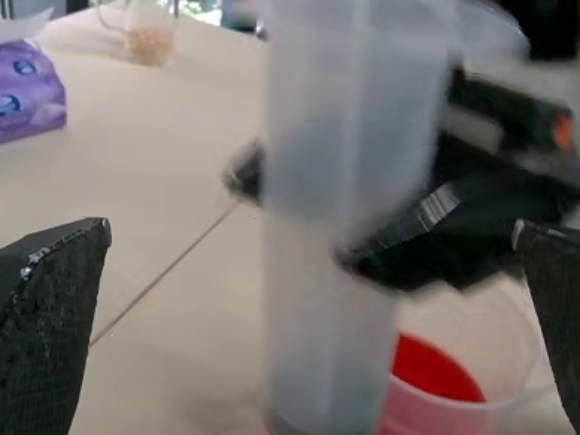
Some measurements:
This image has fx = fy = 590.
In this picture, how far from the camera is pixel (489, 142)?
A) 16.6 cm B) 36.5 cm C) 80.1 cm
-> A
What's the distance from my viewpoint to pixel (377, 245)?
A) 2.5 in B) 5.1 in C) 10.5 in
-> B
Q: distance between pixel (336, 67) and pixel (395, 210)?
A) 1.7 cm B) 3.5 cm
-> B
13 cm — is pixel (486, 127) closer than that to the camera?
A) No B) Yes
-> A
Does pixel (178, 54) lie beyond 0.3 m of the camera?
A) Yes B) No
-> A
